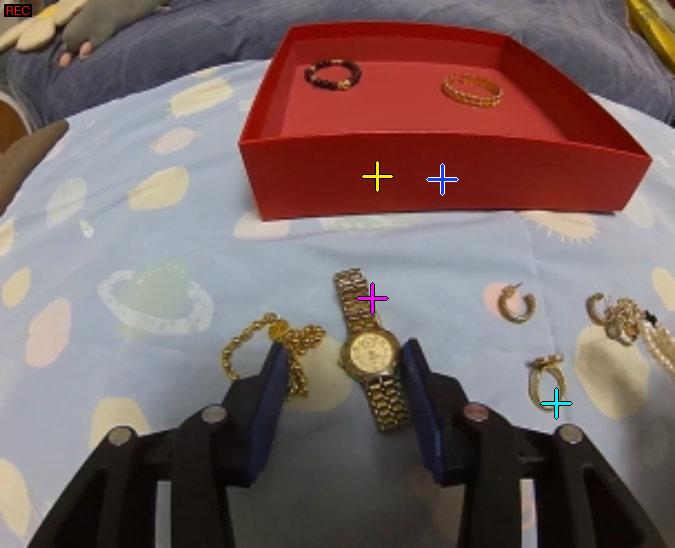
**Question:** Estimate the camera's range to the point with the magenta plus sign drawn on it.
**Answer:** 5 inches

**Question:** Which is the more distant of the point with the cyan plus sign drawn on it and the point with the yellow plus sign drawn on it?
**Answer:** the point with the yellow plus sign drawn on it

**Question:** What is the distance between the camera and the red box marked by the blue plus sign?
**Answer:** 6 inches

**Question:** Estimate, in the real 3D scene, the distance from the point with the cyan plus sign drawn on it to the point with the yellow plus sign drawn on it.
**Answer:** 5 inches

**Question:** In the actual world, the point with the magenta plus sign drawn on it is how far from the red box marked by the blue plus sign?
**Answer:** 3 inches

